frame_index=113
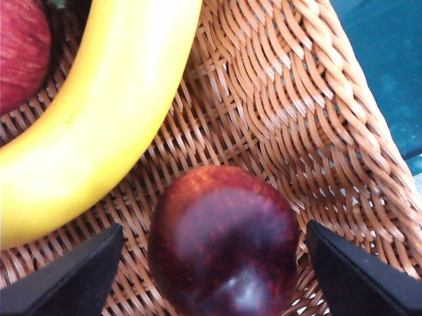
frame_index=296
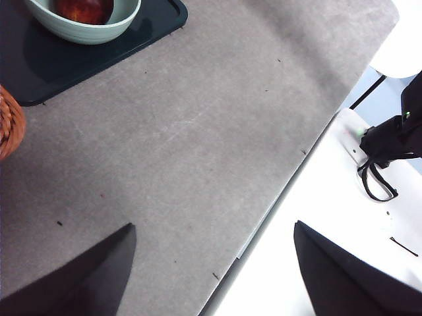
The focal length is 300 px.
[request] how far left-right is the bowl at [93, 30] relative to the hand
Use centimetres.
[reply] left 12
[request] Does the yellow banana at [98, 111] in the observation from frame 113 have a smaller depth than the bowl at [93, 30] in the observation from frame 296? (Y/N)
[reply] Y
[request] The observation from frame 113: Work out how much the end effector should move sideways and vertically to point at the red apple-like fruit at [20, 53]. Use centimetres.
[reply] left 7; up 7
